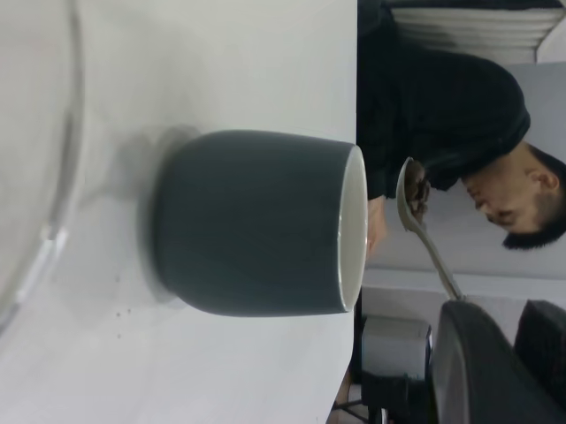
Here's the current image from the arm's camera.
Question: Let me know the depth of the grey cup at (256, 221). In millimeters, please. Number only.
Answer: 228

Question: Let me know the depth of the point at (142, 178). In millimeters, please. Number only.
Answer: 241

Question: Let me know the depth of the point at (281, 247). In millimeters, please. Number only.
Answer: 226

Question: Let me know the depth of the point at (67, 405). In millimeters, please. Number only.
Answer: 202

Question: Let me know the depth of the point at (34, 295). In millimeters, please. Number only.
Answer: 183

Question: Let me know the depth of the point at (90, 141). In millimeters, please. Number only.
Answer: 207

